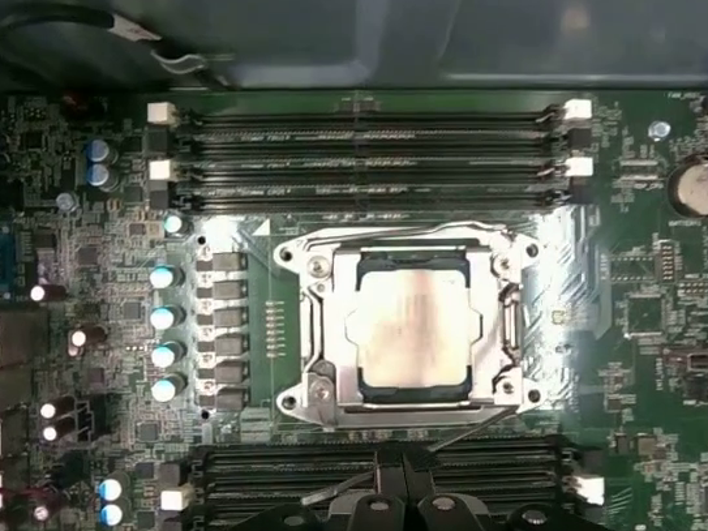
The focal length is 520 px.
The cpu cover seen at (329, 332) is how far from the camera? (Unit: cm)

19.2 cm

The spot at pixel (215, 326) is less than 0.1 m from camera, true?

No

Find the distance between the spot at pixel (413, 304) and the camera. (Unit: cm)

19.0 cm

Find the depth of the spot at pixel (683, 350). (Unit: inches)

7.8 in

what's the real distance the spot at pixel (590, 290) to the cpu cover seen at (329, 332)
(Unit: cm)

10.3 cm

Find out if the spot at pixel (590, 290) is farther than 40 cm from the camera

No

